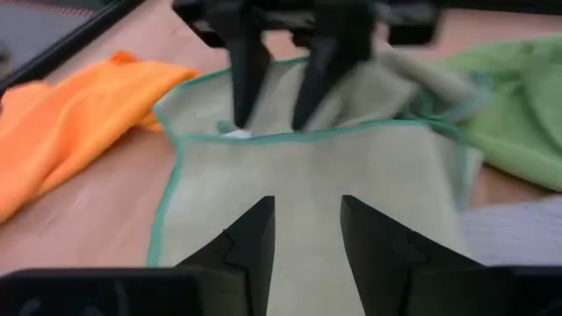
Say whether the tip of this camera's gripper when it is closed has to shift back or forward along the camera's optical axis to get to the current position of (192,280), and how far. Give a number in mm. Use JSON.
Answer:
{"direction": "back", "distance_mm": 75}

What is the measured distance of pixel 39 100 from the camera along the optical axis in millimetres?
293

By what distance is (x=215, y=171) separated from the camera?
0.25 metres

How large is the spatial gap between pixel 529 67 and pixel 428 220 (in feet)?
0.63

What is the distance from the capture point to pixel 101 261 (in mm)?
225

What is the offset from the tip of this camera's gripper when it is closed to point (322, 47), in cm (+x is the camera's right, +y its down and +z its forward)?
(1.3, -8.6, 5.9)

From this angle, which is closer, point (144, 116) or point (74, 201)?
point (74, 201)

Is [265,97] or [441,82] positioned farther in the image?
[265,97]

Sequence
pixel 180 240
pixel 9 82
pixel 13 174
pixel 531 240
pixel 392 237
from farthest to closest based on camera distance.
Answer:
1. pixel 9 82
2. pixel 13 174
3. pixel 180 240
4. pixel 531 240
5. pixel 392 237

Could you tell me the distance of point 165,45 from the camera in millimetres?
414

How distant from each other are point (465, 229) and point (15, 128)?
0.40m

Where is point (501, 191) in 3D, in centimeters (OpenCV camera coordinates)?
(18.2, 2.6, 23.4)

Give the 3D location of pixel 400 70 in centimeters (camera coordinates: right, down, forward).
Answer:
(10.2, -7.8, 24.5)

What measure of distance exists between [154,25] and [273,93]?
0.953 feet

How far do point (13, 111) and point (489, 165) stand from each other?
1.578ft

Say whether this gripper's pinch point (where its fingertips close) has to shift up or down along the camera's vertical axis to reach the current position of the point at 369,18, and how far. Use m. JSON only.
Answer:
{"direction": "up", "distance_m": 0.103}

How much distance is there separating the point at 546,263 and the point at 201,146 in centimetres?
26.3

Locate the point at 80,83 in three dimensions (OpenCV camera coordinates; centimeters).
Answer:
(-22.4, -8.5, 31.1)

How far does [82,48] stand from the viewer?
425 mm

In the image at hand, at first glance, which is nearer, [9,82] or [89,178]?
[89,178]

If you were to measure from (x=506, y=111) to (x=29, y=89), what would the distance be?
0.49 metres

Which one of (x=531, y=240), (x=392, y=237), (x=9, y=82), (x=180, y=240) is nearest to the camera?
(x=392, y=237)

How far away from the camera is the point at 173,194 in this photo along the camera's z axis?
0.787 feet

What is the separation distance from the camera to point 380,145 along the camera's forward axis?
230mm

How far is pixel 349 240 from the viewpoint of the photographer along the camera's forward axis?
9.5 centimetres

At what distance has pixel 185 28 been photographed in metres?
0.44

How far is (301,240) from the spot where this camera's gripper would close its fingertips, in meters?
0.11
